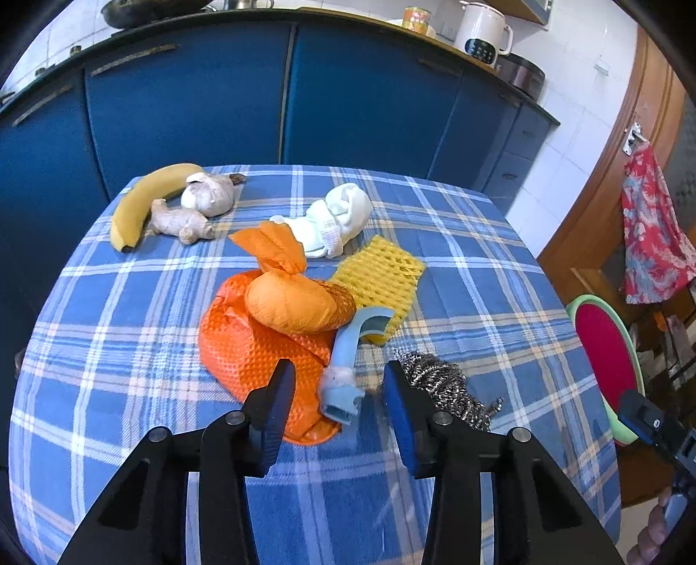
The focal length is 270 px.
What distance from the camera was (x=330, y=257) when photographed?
21.6 centimetres

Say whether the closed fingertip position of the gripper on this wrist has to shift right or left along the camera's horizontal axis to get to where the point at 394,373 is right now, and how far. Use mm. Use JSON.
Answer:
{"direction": "right", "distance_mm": 21}

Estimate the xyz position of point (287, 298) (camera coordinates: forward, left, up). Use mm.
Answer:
(106, 22, -1)

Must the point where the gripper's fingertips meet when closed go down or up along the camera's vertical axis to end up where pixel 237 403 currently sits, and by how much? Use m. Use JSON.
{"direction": "down", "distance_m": 0.025}

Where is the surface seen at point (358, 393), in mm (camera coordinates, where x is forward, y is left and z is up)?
(114, -7, -43)

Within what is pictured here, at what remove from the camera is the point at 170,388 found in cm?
13.0

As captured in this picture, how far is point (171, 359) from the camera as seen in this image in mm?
142

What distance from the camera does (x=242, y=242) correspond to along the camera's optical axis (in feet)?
0.39

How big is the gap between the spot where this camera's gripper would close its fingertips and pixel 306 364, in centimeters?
1.8

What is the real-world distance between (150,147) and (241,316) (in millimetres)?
463

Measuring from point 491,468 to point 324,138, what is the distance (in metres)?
0.61

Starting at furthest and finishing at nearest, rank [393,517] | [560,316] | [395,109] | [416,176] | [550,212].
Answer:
1. [550,212]
2. [416,176]
3. [395,109]
4. [560,316]
5. [393,517]

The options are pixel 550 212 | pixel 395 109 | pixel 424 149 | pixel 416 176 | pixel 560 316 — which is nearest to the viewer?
pixel 560 316

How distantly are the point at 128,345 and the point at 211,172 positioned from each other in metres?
0.24

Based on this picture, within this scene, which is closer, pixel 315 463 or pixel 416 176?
pixel 315 463

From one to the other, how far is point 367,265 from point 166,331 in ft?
0.49

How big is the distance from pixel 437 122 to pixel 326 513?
32.06 inches

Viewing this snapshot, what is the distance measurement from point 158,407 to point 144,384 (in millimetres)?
19

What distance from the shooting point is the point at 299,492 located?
0.359ft

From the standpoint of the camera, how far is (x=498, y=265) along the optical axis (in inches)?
9.88

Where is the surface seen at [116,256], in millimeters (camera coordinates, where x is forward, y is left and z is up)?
(182, 210, 38)

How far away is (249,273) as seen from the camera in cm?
12.9

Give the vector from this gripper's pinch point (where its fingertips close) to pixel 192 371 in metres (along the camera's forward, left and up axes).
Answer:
(0.010, 0.090, -0.011)

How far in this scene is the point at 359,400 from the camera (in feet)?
0.38

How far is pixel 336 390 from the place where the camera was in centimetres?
11.3

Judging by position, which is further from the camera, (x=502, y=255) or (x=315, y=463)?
(x=502, y=255)

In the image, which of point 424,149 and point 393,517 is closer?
point 393,517
